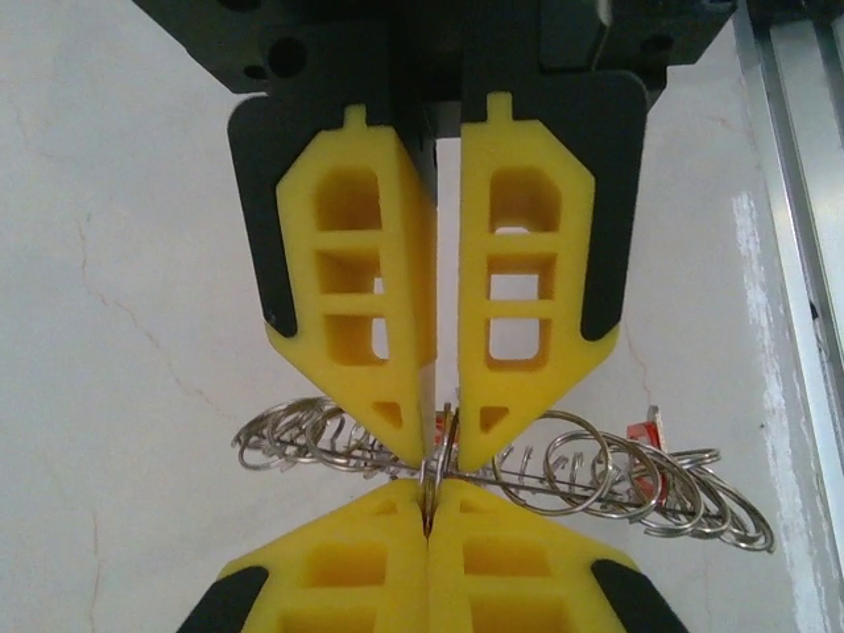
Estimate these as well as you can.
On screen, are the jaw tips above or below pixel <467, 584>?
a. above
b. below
a
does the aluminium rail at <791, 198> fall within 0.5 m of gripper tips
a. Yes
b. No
a
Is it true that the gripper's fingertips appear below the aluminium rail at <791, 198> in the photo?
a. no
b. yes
b
